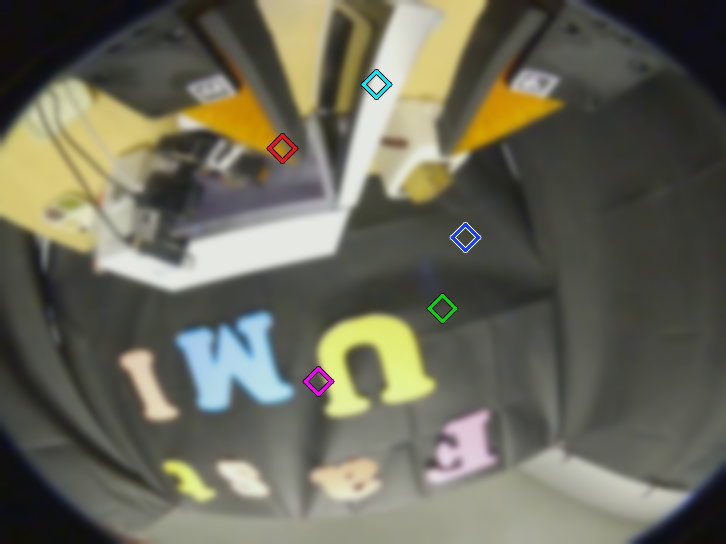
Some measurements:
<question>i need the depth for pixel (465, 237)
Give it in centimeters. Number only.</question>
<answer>79.0</answer>
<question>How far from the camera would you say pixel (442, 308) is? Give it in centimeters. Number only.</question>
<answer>78.7</answer>
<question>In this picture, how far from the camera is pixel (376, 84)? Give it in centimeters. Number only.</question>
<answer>17.2</answer>
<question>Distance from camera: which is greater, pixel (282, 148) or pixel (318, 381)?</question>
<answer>pixel (318, 381)</answer>
